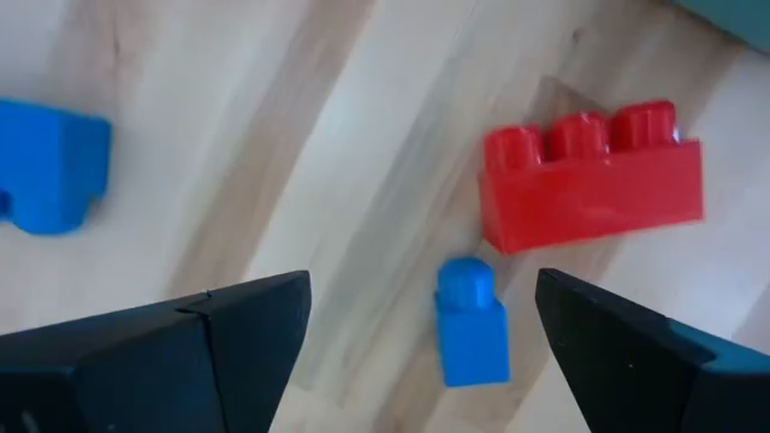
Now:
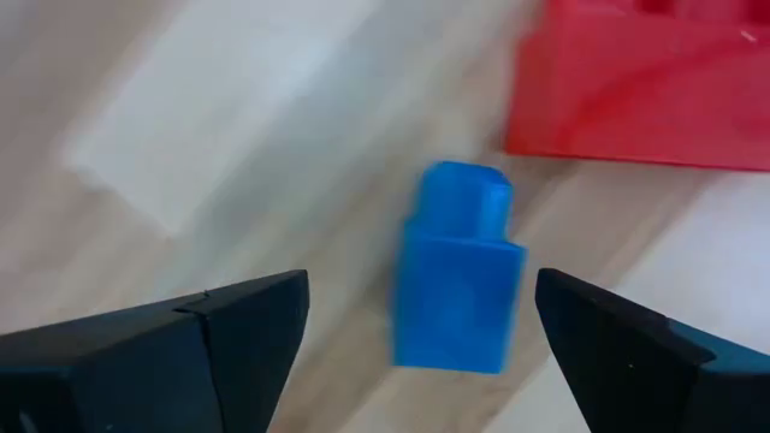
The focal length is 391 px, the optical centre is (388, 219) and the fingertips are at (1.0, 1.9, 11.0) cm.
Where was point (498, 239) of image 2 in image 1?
[489, 304]
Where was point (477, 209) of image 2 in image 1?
[473, 288]
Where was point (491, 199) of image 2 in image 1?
[479, 281]
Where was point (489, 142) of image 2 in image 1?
[474, 237]
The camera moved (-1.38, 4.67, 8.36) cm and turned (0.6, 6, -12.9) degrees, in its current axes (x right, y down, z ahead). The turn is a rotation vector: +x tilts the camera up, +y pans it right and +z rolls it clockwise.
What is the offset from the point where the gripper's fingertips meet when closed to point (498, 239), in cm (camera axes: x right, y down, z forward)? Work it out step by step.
In image 1: (489, 304)
Lens distortion: small
With the camera's turn undone = (489, 304) rotated by (-0.6, -6, 12.9) degrees = (425, 322)
Disparity in y = 322 − 239 = 83 px
Pixels from centre = 322 − 219 = 103 px
Depth = (focal length × move down − pixels from centre × move ahead) / disparity = (391 × 4.67 − 103 × 8.36) / 83 = (1825.97 − 861.08) / 83 = 964.89 / 83 = 11.6 cm
Right of the camera = (x − centre x) × depth / focal length = (498 − 388) × 11.6 / 391 = 3.3 cm
Down from the camera = (y − centre y) × depth / focal length = (239 − 219) × 11.6 / 391 = 0.6 cm
Offset = (right, down, depth) − fingertips = (3.3, 0.6, 11.6) − (1.0, 1.9, 11.0) = (2.3, -1.3, 0.6) cm
Between the fingers? maybe
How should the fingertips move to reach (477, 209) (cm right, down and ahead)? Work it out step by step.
In image 1: (473, 288)
Lens distortion: small
With the camera's turn undone = (473, 288) rotated by (-0.6, -6, 12.9) degrees = (414, 304)
Disparity in y = 304 − 209 = 95 px
Pixels from centre = 304 − 219 = 85 px
Depth = (focal length × move down − pixels from centre × move ahead) / disparity = (391 × 4.67 − 85 × 8.36) / 95 = (1825.97 − 710.6) / 95 = 1115.37 / 95 = 11.7 cm
Right of the camera = (x − centre x) × depth / focal length = (477 − 388) × 11.7 / 391 = 2.7 cm
Down from the camera = (y − centre y) × depth / focal length = (209 − 219) × 11.7 / 391 = -0.3 cm
Offset = (right, down, depth) − fingertips = (2.7, -0.3, 11.7) − (1.0, 1.9, 11.0) = (1.7, -2.2, 0.7) cm
Between the fingers? no
